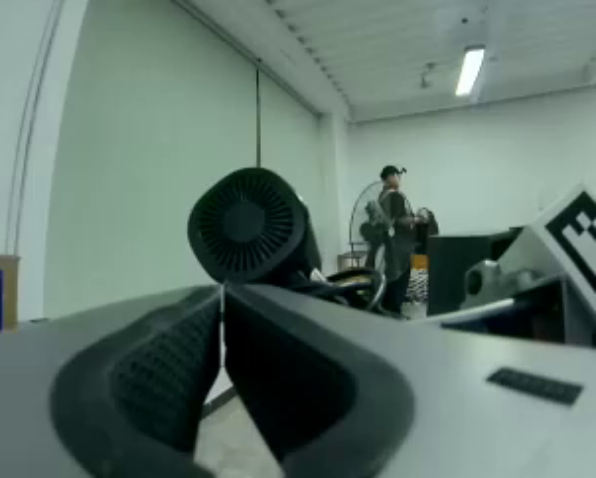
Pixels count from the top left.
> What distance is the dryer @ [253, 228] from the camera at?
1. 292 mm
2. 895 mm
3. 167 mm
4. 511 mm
3.
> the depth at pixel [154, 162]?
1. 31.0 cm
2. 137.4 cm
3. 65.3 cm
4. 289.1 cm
2.
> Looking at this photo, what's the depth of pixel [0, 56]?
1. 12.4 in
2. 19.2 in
2.
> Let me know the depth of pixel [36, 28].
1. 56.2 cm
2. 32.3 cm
1.
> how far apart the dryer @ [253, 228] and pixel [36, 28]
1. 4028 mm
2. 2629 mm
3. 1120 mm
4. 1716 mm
3.
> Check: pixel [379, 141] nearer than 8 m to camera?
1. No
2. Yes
2.
